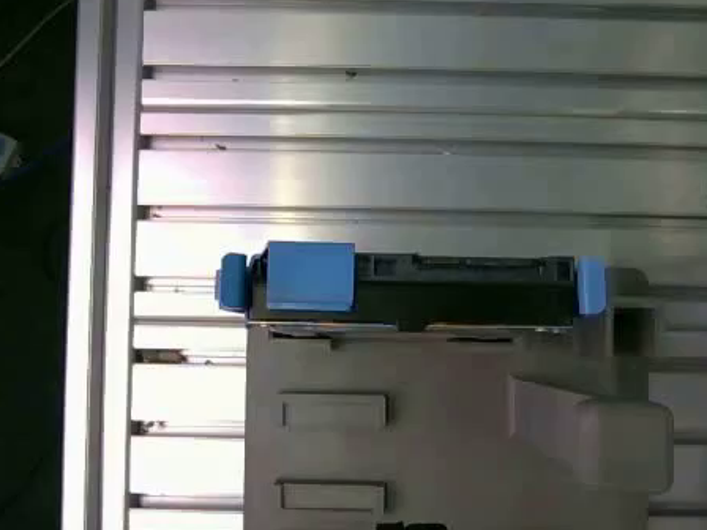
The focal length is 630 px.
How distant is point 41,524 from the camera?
1.127 m

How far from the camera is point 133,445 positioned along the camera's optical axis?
340 mm

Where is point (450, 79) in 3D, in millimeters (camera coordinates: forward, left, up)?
(359, -55, 104)

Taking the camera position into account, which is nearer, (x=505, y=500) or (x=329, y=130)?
(x=505, y=500)

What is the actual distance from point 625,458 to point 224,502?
0.732 ft

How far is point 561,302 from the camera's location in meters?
0.190

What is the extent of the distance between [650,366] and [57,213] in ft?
3.660

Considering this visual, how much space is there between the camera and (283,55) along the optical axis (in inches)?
14.27

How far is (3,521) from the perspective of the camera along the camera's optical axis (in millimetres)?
1127

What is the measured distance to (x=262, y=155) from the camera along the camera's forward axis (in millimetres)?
357

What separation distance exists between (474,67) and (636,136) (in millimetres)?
99

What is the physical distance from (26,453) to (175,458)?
97.7 cm

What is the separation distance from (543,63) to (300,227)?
0.540 ft

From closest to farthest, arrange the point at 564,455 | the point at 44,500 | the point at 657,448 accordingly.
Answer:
the point at 657,448
the point at 564,455
the point at 44,500

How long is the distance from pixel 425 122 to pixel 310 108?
65mm

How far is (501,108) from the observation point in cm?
35.6

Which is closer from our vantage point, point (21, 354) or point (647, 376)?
point (647, 376)

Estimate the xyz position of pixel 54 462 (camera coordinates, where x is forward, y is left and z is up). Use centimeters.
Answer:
(113.7, 55.2, -36.6)

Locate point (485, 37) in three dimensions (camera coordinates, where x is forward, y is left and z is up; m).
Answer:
(0.360, -0.074, 0.128)

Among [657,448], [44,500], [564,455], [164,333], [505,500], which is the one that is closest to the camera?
[657,448]

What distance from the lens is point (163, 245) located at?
0.352m

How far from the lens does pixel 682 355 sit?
0.338 metres

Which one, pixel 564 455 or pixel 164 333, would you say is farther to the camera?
pixel 164 333
